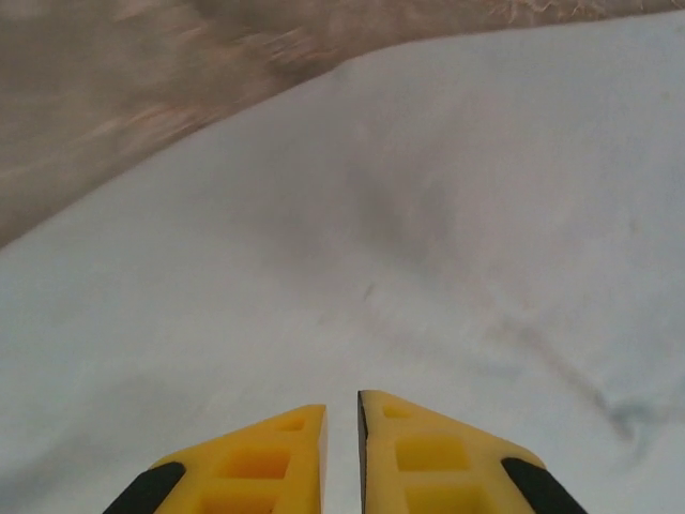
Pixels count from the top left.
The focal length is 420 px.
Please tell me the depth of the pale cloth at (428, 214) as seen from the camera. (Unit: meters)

Around 0.136 meters

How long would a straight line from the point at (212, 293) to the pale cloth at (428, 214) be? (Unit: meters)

Around 0.072 meters

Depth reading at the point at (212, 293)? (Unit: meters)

Around 0.129 meters

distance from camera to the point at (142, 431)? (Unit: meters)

Around 0.135 meters

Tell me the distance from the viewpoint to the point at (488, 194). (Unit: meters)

Around 0.138 meters

